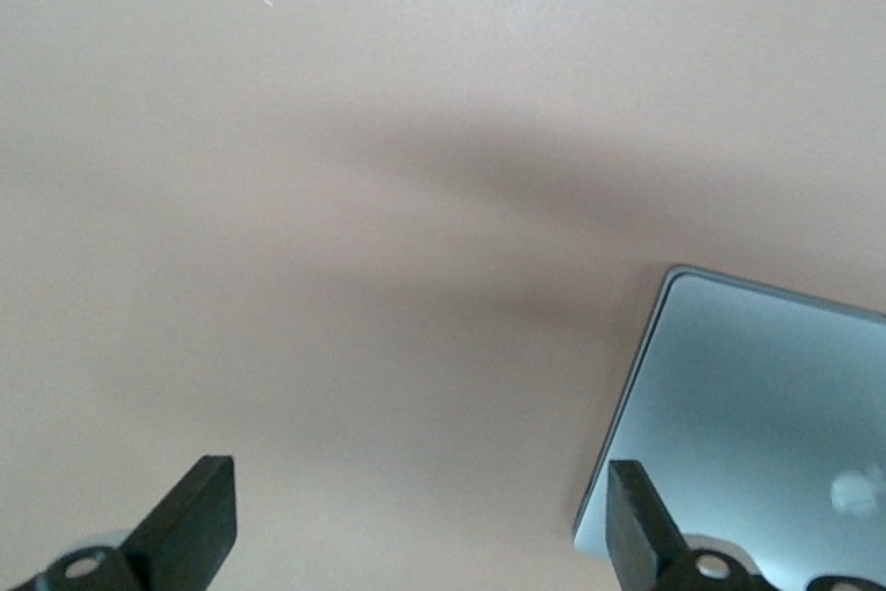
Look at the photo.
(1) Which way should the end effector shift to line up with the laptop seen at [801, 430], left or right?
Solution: right
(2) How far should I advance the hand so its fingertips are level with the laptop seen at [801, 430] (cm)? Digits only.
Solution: 20.5
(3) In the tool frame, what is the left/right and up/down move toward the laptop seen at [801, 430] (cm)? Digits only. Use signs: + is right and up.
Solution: (21.2, -7.4)
